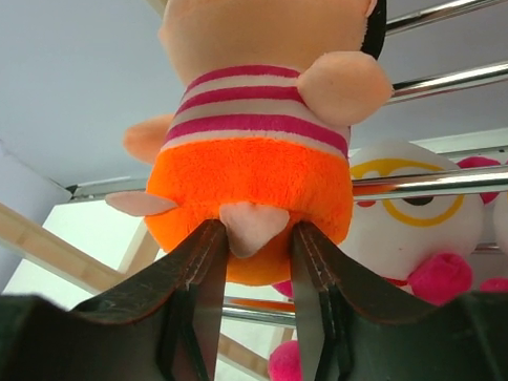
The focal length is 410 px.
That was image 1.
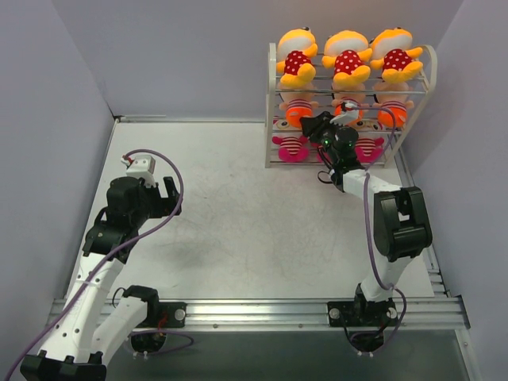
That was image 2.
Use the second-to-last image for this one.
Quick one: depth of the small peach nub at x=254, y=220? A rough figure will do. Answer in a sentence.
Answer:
Along the camera's viewing axis, the small peach nub at x=254, y=220 is 5 in out.
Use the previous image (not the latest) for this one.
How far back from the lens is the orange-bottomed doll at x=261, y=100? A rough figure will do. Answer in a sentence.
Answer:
From where the picture was taken, the orange-bottomed doll at x=261, y=100 is about 6 in away.
